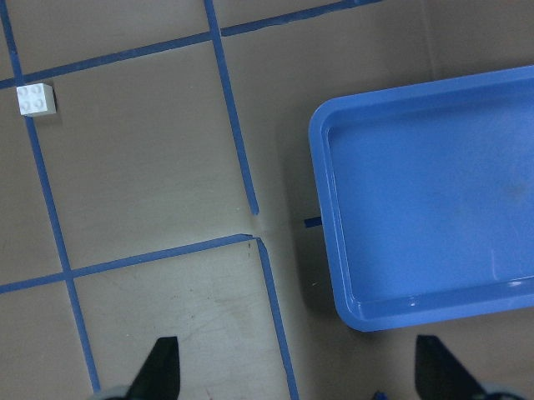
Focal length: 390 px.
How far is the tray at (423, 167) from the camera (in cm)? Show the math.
Physical span ≈ 26.4 cm
Edges: (418, 84), (455, 317)
Apparent span = √((455 - 418)² + (317 - 84)²) = 236 px
Depth = focal length · physical span / apparent span = 390 · 26.4 / 236 = 43.6 cm
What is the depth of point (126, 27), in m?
0.455
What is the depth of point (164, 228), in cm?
47.0
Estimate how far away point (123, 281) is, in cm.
47.5
